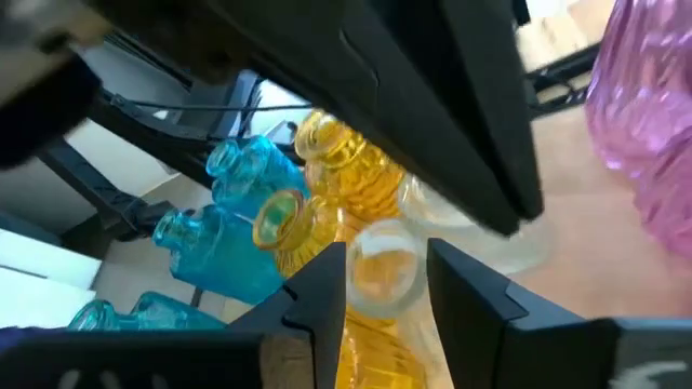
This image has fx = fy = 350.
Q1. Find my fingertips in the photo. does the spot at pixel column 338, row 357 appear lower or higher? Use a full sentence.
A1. The spot at pixel column 338, row 357 is lower in the photo.

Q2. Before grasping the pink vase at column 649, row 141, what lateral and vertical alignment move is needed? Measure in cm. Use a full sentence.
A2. Depth aside, aligning with the pink vase at column 649, row 141 needs a move of 13.5 centimeters right and 2.1 centimeters up.

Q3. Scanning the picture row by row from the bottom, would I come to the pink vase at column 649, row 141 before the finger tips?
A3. No.

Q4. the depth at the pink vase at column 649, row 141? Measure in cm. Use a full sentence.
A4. The pink vase at column 649, row 141 lies at roughly 17.1 centimeters from the camera.

